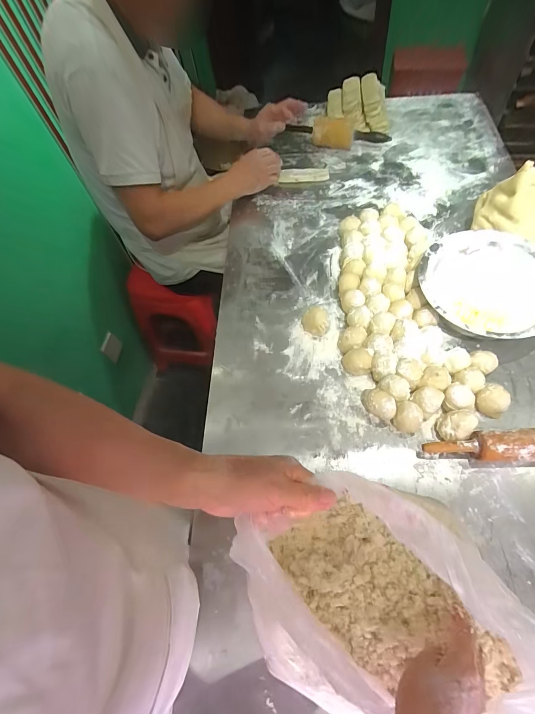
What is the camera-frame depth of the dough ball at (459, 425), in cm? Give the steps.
Edge pixels: (435, 424), (478, 424)
Real span across the view ≈ 7.8 cm
Span in pixels = 478 - 435 = 43 px
Focal length ≈ 330 px
Distance = focal length · real span / span in pixels = 330 · 7.8 / 43 = 59.9 cm
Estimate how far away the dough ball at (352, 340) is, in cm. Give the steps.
Edge pixels: (338, 346), (366, 332)
Real span across the view ≈ 6.6 cm
Span in pixels = √((366 - 338)² + (346 - 332)²) = 31 px
Distance = focal length · real span / span in pixels = 330 · 6.6 / 31 = 70.3 cm
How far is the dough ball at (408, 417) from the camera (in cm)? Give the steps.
Edge pixels: (408, 400), (408, 434)
Real span across the view ≈ 6.2 cm
Span in pixels = 434 - 400 = 34 px
Distance = focal length · real span / span in pixels = 330 · 6.2 / 34 = 60.2 cm
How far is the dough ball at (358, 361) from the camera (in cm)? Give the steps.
Edge pixels: (341, 361), (372, 361)
Real span across the view ≈ 6.0 cm
Span in pixels = 372 - 341 = 31 px
Distance = focal length · real span / span in pixels = 330 · 6.0 / 31 = 63.9 cm
